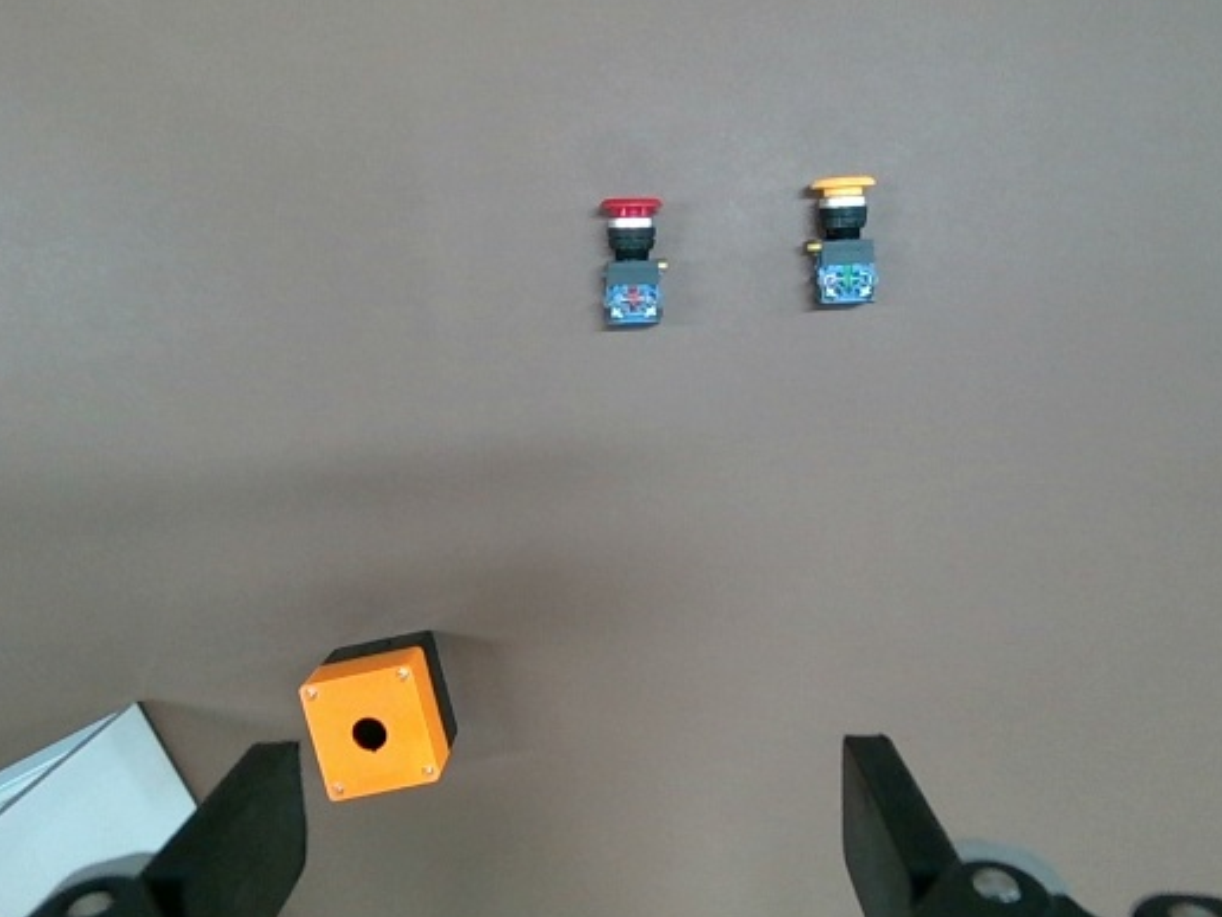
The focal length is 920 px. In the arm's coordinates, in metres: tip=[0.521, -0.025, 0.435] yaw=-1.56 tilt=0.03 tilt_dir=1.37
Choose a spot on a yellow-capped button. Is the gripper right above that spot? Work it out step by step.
Yellow-capped button: at (839, 247)
Where the gripper would land: (631, 438)
Gap right in the image ≈ 0.129 m
Gap up in the image ≈ 0.120 m
Image right, in the arm's axes = (cos(yaw), sin(yaw)) = (cos(-1.56), sin(-1.56)) = (0.011, -1.000)
Image up, in the arm's axes = (-sin(yaw), cos(yaw)) = (1.000, 0.011)
Move = gap right · image right + gap up · image up = 0.129 · (0.011, -1.000) + 0.120 · (1.000, 0.011) = (0.121, -0.128) m
New position = tip + move = (0.521, -0.025) + (0.121, -0.128) = (0.642, -0.153) m
Distance to move = √(0.121² + (-0.128)²) = 0.176 m
Lined up (within 0.02 m)? 0.176 ≥ 0.02, so no
